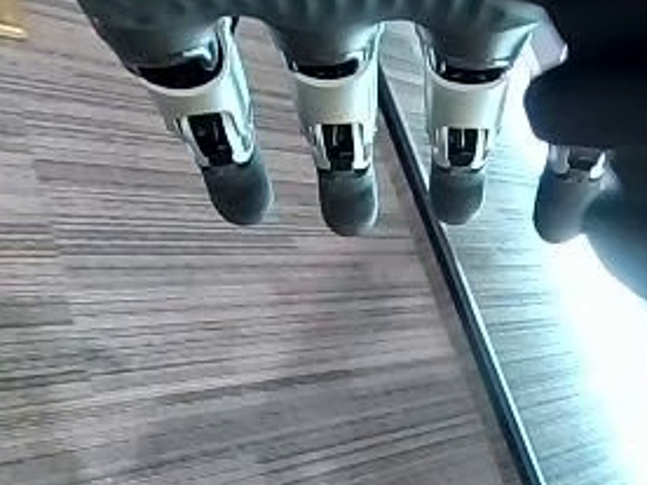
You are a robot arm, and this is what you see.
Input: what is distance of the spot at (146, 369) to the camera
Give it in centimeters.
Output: 73.0 cm
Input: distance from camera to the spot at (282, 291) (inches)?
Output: 34.8 in
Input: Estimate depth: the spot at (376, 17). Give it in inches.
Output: 4.3 in
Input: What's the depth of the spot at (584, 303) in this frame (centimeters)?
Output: 122.5 cm
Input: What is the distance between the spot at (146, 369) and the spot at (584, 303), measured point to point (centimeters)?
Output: 79.5 cm
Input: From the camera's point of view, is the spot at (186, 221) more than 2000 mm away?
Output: no
